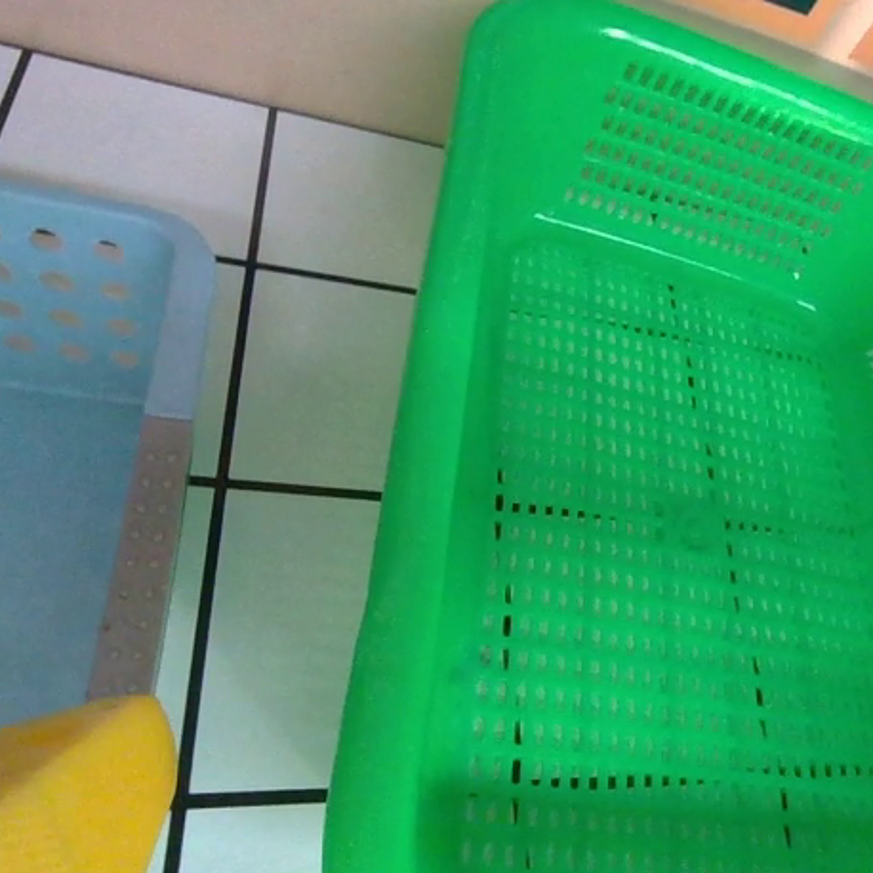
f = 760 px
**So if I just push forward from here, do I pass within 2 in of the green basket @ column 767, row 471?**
No

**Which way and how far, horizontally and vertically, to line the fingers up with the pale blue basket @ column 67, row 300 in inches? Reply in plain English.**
You point straight at the pale blue basket @ column 67, row 300 after moving 5.4 in left and 0.7 in up.

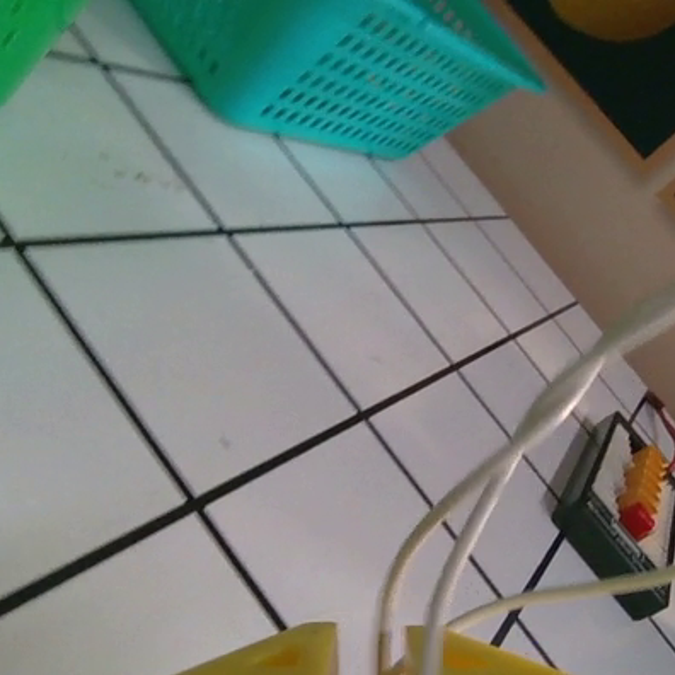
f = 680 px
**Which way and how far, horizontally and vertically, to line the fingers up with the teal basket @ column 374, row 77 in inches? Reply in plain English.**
You point straight at the teal basket @ column 374, row 77 after moving 0.2 in right and 2.9 in up.

